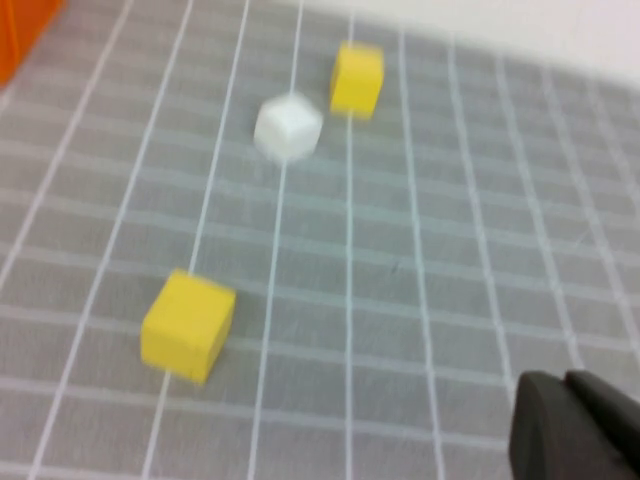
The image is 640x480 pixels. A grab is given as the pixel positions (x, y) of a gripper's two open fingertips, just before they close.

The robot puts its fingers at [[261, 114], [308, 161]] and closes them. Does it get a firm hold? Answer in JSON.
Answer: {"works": true}

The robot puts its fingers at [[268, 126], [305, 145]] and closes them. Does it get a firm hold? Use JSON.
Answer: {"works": false, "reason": "too_narrow"}

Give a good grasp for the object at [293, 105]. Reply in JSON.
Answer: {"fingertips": [[254, 116], [319, 156]]}

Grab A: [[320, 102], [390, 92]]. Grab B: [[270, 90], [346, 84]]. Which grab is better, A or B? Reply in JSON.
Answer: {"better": "A", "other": "finger_hits_object"}

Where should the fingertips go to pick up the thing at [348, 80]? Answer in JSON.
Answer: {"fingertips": [[317, 84], [385, 98]]}

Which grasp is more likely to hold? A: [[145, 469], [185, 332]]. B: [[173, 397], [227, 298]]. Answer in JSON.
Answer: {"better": "B", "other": "finger_hits_object"}

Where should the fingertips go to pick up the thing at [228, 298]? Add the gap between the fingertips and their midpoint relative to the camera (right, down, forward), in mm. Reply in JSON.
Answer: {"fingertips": [[136, 319], [238, 357]], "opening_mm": 58, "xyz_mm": [-68, 43, 319]}

